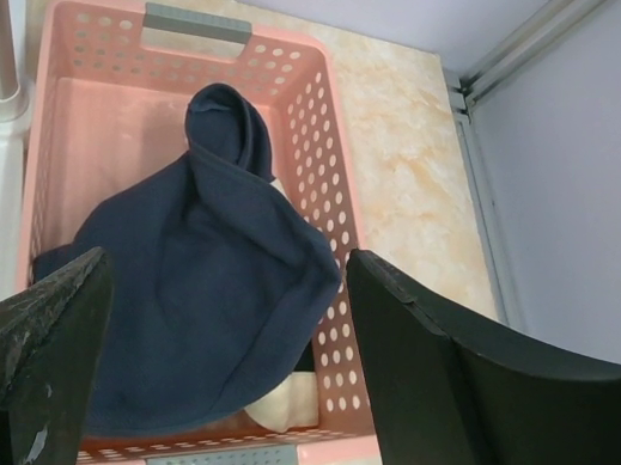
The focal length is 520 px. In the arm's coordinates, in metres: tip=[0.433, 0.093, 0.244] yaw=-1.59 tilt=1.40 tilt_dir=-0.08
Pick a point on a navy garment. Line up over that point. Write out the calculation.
Navy garment: at (223, 262)
Going straight down, the gripper lands at: (144, 359)
Error right in the image ≈ 0.041 m
Error up in the image ≈ 0.060 m
Image right, in the arm's axes = (cos(yaw), sin(yaw)) = (cos(-1.59), sin(-1.59)) = (-0.019, -1.000)
Image up, in the arm's axes = (-sin(yaw), cos(yaw)) = (1.000, -0.019)
Move = error right × image right + error up × image up = 0.041 × (-0.019, -1.000) + 0.060 × (1.000, -0.019) = (0.059, -0.042) m
New position = tip + move = (0.433, 0.093) + (0.059, -0.042) = (0.492, 0.051) m
Distance to move = √(0.059² + (-0.042)²) = 0.072 m
Lined up already (within 0.02 m)? 0.072 ≥ 0.02, so no
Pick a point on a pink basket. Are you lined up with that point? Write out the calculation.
Pink basket: at (117, 87)
Going straight down, the gripper lands at: (144, 359)
Error right in the image ≈ -0.032 m
Error up in the image ≈ 0.224 m
Image right, in the arm's axes = (cos(yaw), sin(yaw)) = (cos(-1.59), sin(-1.59)) = (-0.019, -1.000)
Image up, in the arm's axes = (-sin(yaw), cos(yaw)) = (1.000, -0.019)
Move = error right × image right + error up × image up = -0.032 × (-0.019, -1.000) + 0.224 × (1.000, -0.019) = (0.225, 0.028) m
New position = tip + move = (0.433, 0.093) + (0.225, 0.028) = (0.658, 0.121) m
Distance to move = √(0.225² + 0.028²) = 0.227 m
Lined up (within 0.02 m)? 0.227 ≥ 0.02, so no
